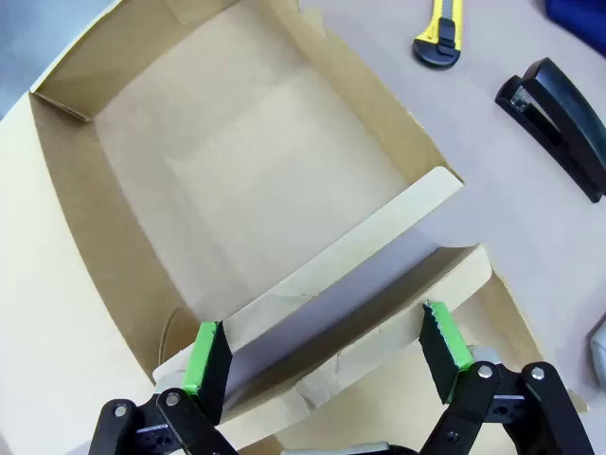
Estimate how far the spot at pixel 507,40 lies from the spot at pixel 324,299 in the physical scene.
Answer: 27.3 cm.
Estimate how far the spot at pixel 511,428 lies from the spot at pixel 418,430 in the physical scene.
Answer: 16.7 cm.
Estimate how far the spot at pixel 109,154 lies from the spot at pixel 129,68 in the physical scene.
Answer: 8.0 cm.
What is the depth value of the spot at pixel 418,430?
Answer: 22.4 cm.
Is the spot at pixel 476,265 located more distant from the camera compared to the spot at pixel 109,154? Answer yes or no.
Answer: No.
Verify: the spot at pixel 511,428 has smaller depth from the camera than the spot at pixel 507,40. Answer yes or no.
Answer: Yes.
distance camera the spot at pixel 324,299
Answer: 23.7 cm.
